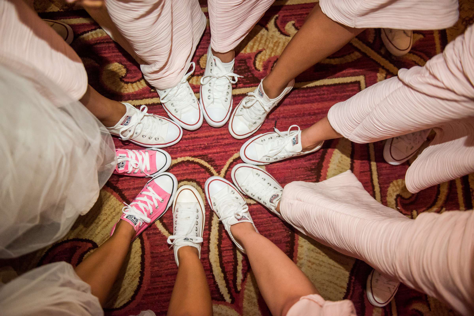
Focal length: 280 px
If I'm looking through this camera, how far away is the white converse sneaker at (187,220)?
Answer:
It's about 82.0cm away.
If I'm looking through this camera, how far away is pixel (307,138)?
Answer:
It's about 77.4cm away.
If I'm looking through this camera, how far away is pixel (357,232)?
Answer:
It's about 54.9cm away.
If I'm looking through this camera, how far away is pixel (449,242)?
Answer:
It's about 43.2cm away.
